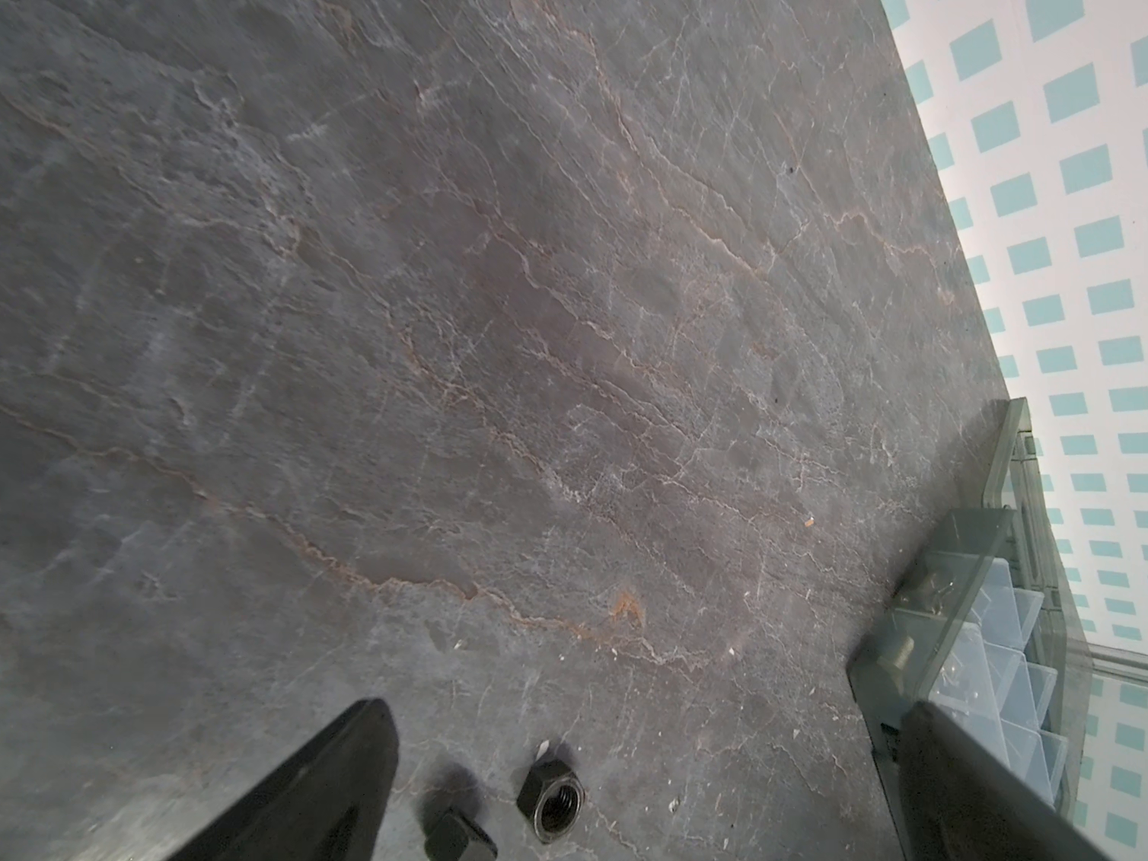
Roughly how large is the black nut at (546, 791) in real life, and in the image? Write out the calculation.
Physical size: about 2.6 cm
Opposite edges: (531, 766), (569, 828)
Size in the image = sqrt((569 - 531)^2 + (828 - 766)^2) = 73 px
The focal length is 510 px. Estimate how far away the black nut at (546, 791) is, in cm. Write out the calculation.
Depth = focal length * physical size / size in the image = 510 * 2.6 / 73 = 18.2 cm
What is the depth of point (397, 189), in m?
0.166
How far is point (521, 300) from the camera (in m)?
0.193
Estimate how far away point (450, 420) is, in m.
0.175
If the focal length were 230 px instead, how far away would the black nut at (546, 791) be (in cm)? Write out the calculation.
Depth = focal length * physical size / size in the image = 230 * 2.6 / 73 = 8.2 cm
